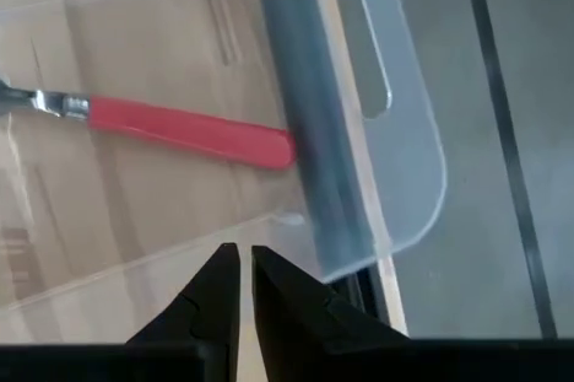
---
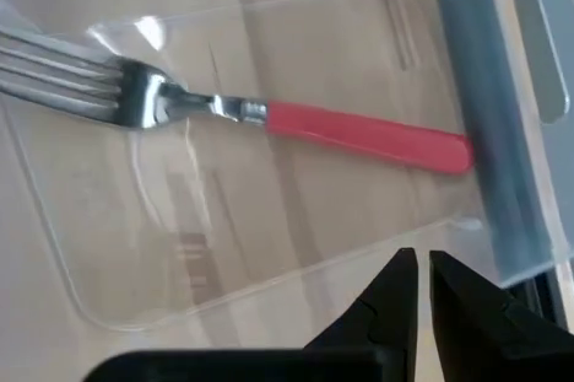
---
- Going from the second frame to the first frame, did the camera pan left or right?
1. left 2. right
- 2.
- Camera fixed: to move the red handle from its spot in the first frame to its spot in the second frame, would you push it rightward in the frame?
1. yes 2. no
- 1.
